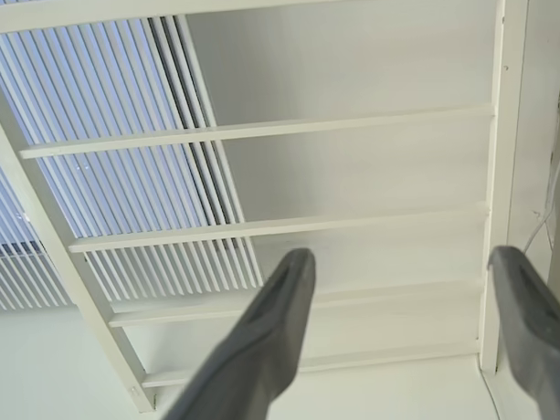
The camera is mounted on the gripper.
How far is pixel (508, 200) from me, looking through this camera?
766 millimeters
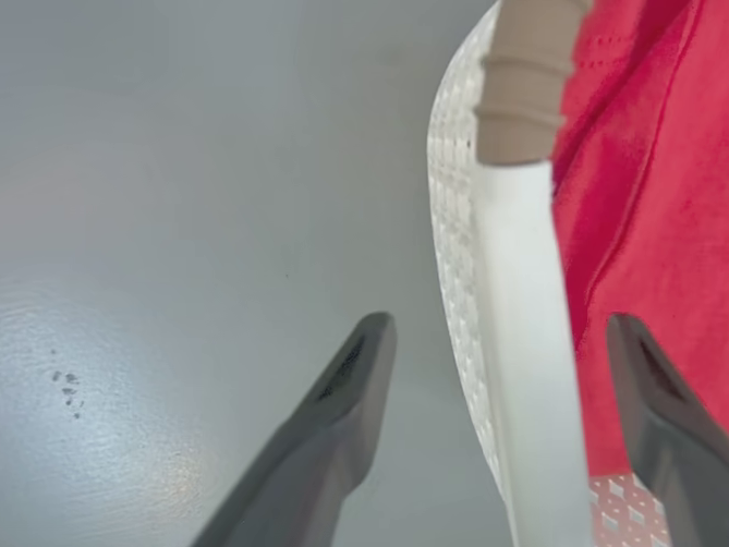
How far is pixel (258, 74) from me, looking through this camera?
197 millimeters
